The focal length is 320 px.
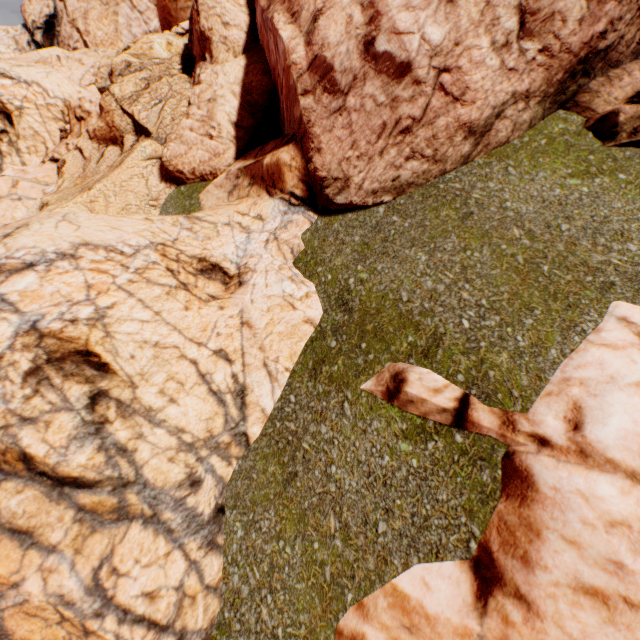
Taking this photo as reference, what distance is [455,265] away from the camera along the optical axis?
3.68m

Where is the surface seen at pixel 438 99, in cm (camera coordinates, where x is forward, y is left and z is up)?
(415, -154, 286)

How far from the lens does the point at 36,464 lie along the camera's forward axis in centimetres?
270

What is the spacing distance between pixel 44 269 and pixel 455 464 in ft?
14.2

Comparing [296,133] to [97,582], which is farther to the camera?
[296,133]

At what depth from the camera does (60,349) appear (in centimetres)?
298

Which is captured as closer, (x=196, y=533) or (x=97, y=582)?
(x=97, y=582)

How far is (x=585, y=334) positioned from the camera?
300 centimetres

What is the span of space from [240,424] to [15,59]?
7690 cm

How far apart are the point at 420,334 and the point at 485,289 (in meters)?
0.85

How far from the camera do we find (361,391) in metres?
3.47

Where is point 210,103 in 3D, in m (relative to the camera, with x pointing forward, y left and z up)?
(5.92, 2.03, 4.00)

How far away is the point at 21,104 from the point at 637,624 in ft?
163

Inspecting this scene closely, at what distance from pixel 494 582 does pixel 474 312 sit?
7.60 feet

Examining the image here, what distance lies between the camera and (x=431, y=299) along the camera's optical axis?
11.8 feet

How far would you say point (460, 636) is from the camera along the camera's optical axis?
243 cm

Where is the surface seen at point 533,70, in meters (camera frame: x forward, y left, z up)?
(4.00, -2.67, 3.12)

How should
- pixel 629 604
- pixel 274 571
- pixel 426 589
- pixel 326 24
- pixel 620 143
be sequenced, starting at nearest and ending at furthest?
pixel 629 604, pixel 426 589, pixel 274 571, pixel 620 143, pixel 326 24

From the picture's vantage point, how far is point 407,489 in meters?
3.06

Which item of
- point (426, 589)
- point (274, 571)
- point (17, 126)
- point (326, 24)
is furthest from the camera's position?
point (17, 126)

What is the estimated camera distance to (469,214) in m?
3.92

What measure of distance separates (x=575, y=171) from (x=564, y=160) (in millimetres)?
216

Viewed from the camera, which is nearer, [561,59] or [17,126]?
[561,59]
